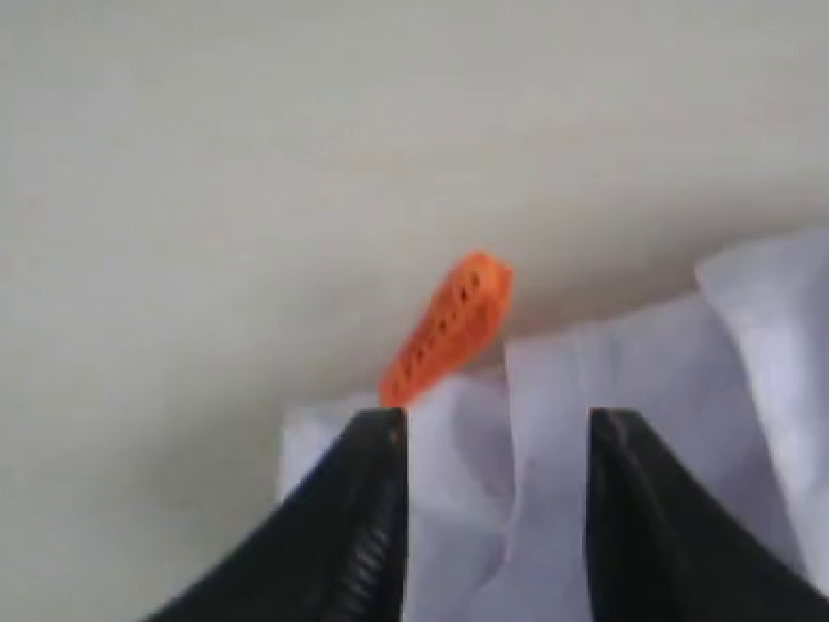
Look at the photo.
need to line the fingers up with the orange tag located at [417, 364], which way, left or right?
Hmm, left.

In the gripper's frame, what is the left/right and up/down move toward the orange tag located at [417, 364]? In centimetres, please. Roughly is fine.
You'd move 2 cm to the left and 6 cm down.

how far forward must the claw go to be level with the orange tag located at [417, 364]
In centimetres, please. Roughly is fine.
About 14 cm along the axis.

